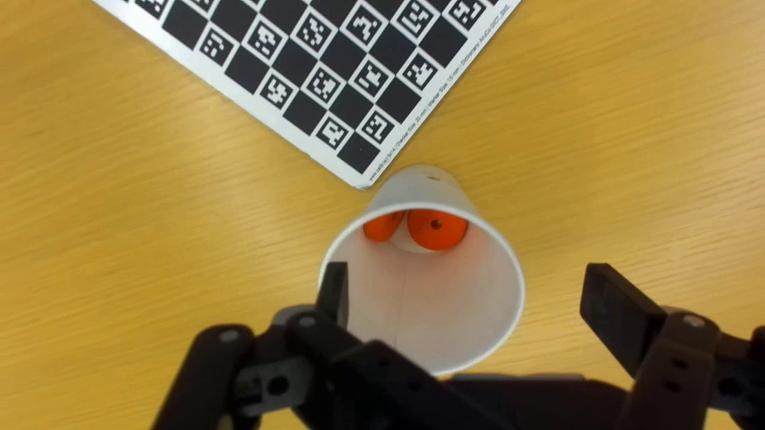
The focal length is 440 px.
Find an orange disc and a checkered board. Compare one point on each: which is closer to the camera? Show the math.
Orange disc: at (437, 227), depth ≈ 27.9 cm
Checkered board: at (341, 69), depth ≈ 25.3 cm
Comparison: 25.3 < 27.9
Closer: checkered board
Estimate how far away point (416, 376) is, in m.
0.09
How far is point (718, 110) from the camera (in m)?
0.25
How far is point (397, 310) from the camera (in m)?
0.25
